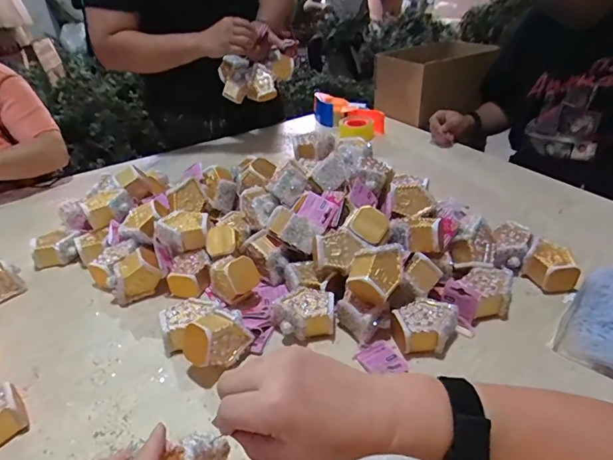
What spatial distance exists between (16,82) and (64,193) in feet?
0.954

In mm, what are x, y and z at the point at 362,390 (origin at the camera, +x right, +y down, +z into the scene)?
(38, 107, 282)

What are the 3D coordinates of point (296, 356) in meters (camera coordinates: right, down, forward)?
(-0.007, 0.086, 0.285)

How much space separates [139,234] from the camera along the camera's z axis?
0.725 metres

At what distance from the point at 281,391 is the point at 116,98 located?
8.410 feet

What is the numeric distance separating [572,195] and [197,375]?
81.6cm

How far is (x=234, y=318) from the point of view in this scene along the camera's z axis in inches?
21.35

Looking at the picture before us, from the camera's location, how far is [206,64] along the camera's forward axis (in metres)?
1.107

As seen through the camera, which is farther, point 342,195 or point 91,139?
point 91,139

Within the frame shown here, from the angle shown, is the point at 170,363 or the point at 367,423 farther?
the point at 170,363

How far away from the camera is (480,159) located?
100.5 centimetres

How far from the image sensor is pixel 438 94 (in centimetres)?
120.9

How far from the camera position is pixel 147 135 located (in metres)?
2.440

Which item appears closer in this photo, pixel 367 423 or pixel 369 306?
pixel 367 423

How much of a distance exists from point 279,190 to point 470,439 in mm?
490

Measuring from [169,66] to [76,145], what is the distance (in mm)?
1547

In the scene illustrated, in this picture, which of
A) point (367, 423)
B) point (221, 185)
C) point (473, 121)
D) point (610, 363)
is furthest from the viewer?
point (473, 121)

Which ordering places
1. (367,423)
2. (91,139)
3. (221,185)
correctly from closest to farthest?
(367,423)
(221,185)
(91,139)

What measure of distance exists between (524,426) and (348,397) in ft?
0.425

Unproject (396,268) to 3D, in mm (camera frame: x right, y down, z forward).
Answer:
(121, 52, 567)

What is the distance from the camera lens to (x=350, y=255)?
1.973ft

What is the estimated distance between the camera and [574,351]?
534 mm

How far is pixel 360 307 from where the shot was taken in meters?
0.570
